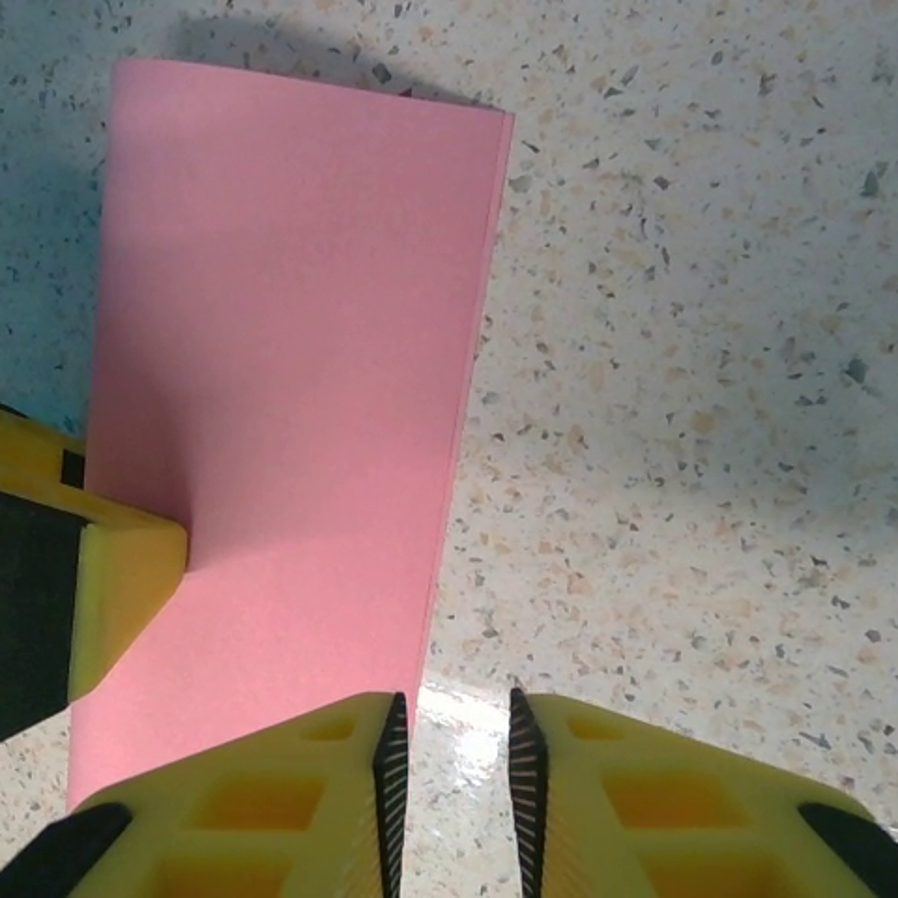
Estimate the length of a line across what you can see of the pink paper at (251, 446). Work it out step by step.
Real size: about 8.4 cm
Opposite edges: (90, 429), (453, 469)
Size in the image = sqrt((453 - 90)^2 + (469 - 429)^2) = 365 px
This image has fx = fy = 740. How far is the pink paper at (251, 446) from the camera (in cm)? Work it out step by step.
Distance from the camera = focal length * real size / size in the image = 740 * 8.4 / 365 = 17.0 cm
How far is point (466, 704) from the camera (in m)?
0.162
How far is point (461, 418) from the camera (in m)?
0.156
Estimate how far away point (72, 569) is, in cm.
12.8
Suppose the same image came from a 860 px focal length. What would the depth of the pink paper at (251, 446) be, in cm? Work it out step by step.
Distance from the camera = focal length * real size / size in the image = 860 * 8.4 / 365 = 19.8 cm
